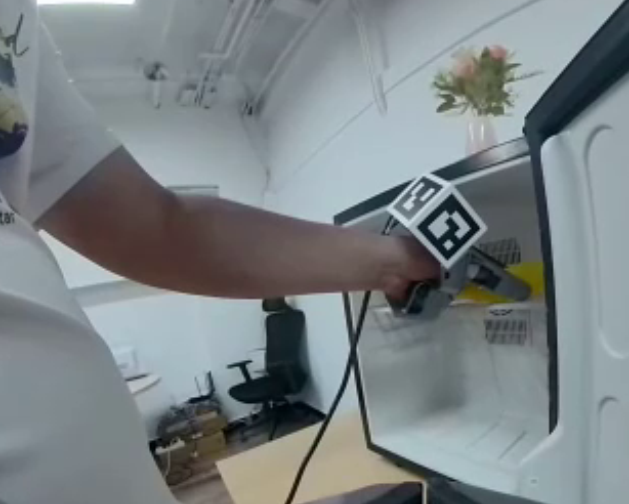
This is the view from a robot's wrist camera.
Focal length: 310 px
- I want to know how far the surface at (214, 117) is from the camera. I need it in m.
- 2.9 m.
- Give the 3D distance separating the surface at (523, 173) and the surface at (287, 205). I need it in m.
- 2.4 m.
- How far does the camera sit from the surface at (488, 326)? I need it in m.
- 0.5 m.
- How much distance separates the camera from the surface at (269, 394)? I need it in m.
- 2.2 m.
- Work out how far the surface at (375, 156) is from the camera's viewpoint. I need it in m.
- 1.6 m.
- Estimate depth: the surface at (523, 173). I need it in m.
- 0.3 m.
